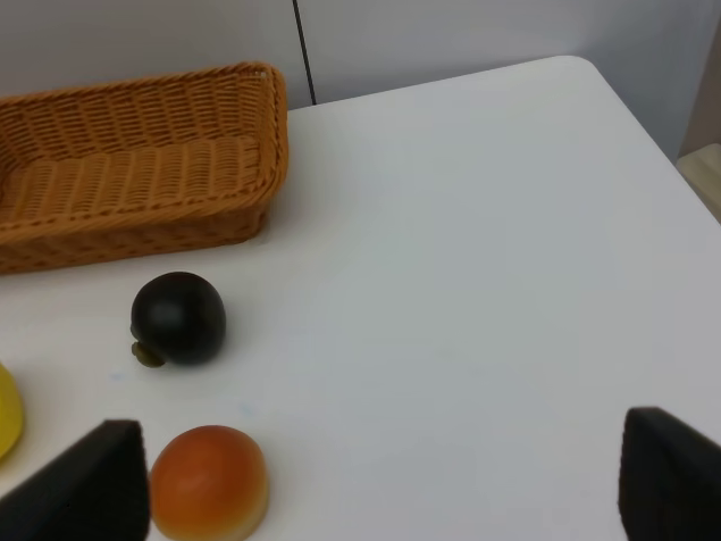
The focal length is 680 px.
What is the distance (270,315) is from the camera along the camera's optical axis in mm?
488

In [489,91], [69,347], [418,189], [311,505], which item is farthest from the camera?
[489,91]

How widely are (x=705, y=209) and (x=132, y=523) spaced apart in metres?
0.49

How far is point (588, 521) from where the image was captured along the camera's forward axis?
367 mm

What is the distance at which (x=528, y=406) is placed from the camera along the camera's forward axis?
41.5 centimetres

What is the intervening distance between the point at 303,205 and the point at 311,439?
0.21 m

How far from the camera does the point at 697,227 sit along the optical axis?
19.49 inches

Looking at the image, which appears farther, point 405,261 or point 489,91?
point 489,91

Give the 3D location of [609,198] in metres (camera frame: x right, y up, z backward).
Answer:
(0.189, 0.055, -0.525)

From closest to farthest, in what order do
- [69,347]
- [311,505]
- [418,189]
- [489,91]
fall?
[311,505], [69,347], [418,189], [489,91]

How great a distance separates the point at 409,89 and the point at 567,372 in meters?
0.34

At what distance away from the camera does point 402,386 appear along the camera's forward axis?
0.43 m

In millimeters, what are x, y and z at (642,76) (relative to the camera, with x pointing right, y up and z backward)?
(278, 191, -686)

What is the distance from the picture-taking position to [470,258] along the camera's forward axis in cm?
50.1

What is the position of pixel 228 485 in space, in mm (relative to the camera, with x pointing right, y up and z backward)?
(-69, -113, -359)

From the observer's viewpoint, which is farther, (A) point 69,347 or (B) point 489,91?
(B) point 489,91

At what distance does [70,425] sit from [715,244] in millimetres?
452

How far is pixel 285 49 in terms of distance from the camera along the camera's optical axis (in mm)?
627

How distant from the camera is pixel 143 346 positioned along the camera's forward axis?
0.44 meters

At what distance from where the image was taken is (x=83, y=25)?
594mm

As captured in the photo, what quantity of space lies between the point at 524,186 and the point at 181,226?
267 mm

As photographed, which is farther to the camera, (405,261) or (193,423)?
(405,261)

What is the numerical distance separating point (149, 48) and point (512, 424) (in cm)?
45.1
